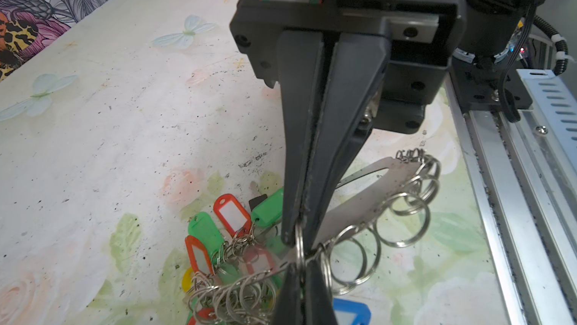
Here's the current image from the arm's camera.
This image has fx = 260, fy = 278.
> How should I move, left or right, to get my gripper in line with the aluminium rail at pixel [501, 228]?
right
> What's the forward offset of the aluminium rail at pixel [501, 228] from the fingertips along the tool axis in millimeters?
95
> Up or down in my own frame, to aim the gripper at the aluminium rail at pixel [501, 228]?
down
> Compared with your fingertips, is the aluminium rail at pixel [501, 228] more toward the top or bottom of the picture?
top
